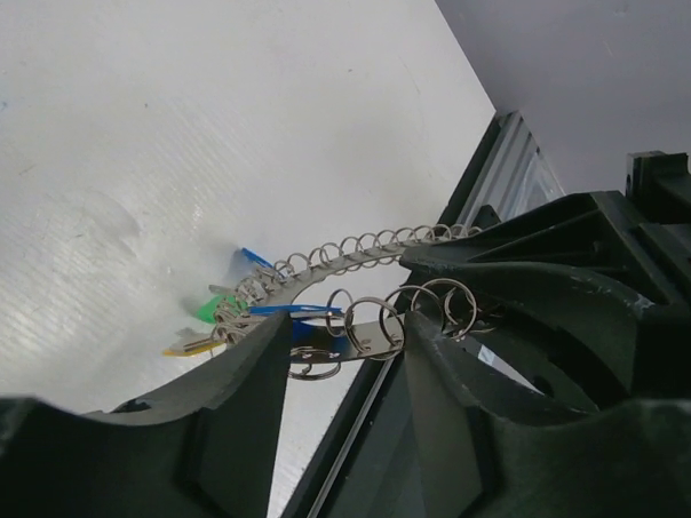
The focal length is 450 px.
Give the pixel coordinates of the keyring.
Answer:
(348, 253)

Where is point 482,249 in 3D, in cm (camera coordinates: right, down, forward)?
(5.6, -0.4, 18.3)

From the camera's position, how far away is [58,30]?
27.0 centimetres

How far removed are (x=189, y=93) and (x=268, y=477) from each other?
288 millimetres

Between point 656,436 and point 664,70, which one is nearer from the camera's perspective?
point 656,436

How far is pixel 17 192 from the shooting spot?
242mm

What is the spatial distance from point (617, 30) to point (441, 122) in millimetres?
255

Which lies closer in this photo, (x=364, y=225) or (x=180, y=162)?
(x=180, y=162)

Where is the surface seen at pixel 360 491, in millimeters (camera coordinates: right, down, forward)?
(13, 191, 363)

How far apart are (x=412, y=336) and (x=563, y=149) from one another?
2.215ft

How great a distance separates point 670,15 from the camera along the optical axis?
0.517 metres

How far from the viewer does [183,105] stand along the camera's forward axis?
31.6 cm

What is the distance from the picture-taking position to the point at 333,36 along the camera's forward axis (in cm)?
43.1

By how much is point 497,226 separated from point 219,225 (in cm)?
20.3

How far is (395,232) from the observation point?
17.44 inches

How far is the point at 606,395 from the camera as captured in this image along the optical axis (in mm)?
122

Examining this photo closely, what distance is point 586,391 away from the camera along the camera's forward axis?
0.127 metres

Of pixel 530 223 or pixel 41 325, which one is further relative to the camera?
pixel 41 325
